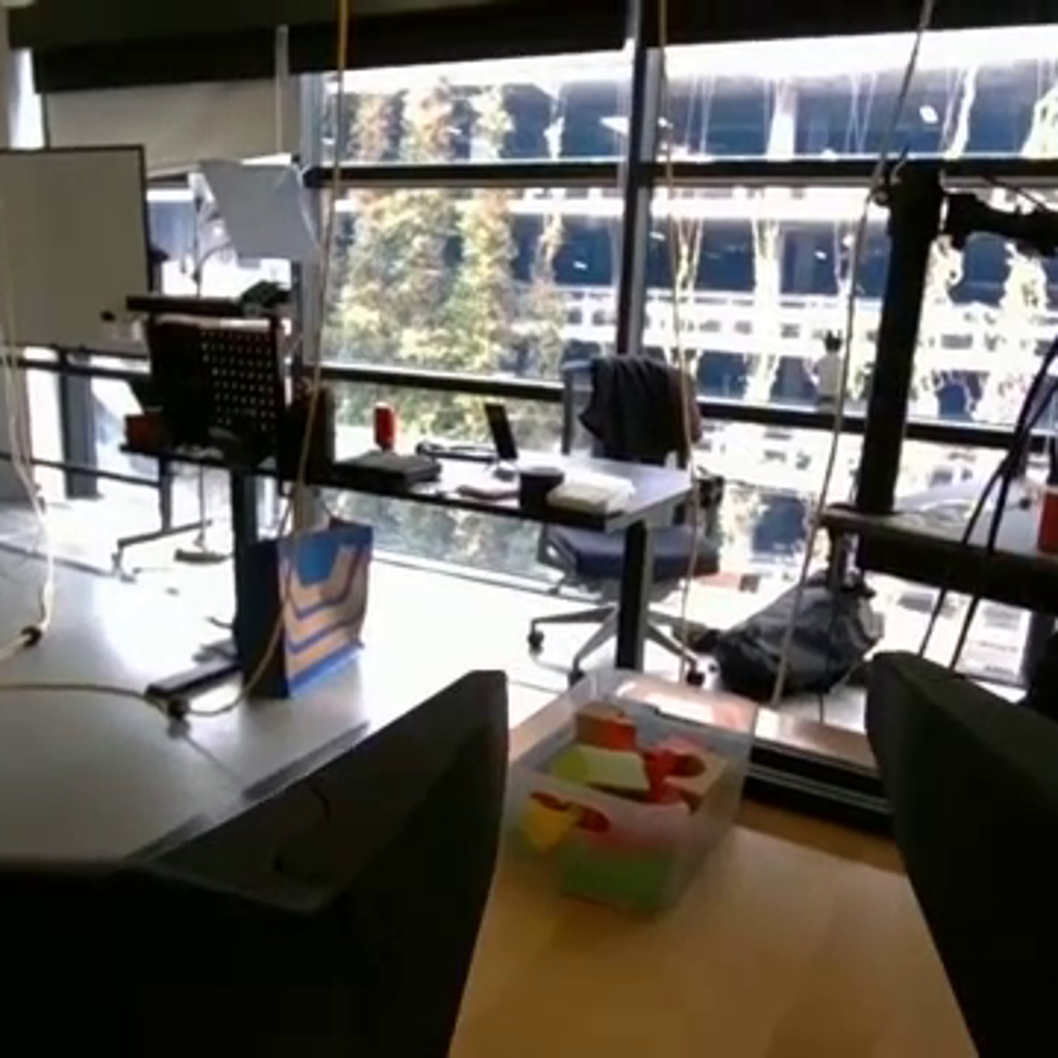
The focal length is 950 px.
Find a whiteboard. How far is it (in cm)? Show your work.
Location: (54, 201)
Endpoints: (56, 151), (62, 345)
Size in the image = sqrt((62 - 56)^2 + (345 - 151)^2) = 194 px
Physical size: about 71.5 cm
Depth = focal length * physical size / size in the image = 950 * 71.5 / 194 = 350.1 cm
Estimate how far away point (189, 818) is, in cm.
233.4
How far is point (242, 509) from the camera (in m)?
3.07
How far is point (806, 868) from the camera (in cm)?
66.5
